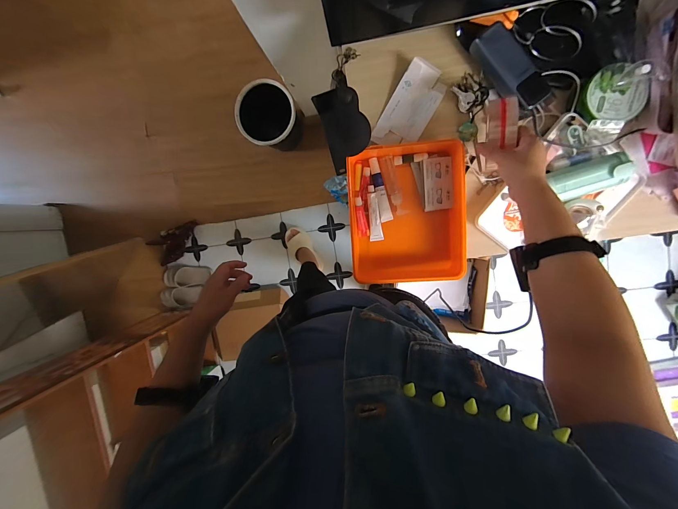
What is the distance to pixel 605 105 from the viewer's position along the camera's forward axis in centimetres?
48.9

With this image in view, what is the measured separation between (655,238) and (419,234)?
4.077 ft

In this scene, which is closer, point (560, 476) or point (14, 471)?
point (560, 476)

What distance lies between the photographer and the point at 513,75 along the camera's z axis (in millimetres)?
496

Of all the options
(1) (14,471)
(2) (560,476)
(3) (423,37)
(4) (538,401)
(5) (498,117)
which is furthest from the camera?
(1) (14,471)

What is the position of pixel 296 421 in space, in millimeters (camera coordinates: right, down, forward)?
(-30, 118, 201)

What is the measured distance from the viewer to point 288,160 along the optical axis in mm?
1312

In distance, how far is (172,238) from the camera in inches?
55.98

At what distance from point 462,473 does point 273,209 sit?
1342 millimetres

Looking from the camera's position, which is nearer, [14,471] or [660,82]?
[660,82]

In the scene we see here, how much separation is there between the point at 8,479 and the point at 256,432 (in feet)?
4.988

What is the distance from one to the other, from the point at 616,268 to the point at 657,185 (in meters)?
0.908

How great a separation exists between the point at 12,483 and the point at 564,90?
79.30 inches

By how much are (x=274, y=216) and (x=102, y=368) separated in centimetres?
94.8

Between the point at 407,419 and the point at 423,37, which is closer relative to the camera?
the point at 407,419

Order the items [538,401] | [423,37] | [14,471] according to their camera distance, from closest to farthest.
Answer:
[538,401]
[423,37]
[14,471]

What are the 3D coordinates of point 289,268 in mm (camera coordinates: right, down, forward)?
(-243, 70, 1406)

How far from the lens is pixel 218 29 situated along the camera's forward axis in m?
1.307

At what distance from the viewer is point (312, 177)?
4.394 ft

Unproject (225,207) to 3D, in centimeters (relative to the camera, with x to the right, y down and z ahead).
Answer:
(-54.7, -22.8, 137.5)

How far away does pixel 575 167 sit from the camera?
510 mm

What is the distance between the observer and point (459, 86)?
21.77 inches

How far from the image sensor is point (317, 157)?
1.295m
